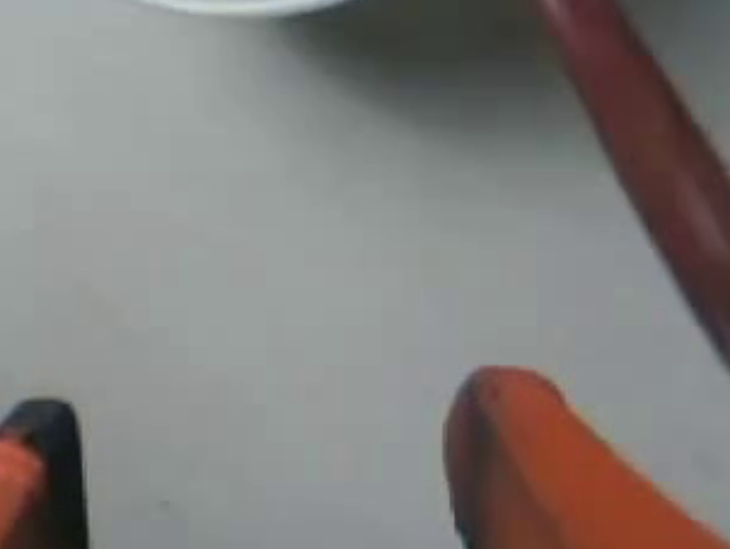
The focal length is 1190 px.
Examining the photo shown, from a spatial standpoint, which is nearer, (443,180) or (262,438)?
(443,180)

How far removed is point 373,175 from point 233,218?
0.034 metres

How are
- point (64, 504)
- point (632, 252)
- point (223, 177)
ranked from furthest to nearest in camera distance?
point (223, 177) → point (632, 252) → point (64, 504)

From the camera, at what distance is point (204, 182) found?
0.873 ft

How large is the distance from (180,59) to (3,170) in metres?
0.054

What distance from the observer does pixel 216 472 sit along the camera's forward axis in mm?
277

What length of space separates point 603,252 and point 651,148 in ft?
0.248

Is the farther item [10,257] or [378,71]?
[10,257]

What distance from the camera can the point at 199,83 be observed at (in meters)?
0.263

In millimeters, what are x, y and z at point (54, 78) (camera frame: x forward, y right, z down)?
(274, -73, -46)

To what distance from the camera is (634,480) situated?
97 millimetres

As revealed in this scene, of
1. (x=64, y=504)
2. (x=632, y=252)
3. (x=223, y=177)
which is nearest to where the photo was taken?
(x=64, y=504)

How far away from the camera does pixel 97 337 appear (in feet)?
0.920

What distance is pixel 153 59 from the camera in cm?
26.6

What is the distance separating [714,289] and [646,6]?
87 millimetres

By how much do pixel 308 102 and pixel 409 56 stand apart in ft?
0.081

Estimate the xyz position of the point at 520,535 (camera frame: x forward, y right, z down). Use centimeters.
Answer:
(10.2, 1.3, 2.1)

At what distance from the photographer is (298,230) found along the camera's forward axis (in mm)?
261

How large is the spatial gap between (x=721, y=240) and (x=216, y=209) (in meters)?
0.130

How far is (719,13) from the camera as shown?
230mm

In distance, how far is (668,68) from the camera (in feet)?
0.768

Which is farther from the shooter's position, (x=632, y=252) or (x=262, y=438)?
(x=262, y=438)

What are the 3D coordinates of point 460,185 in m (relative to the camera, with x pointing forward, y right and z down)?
(0.249, 0.020, -0.019)
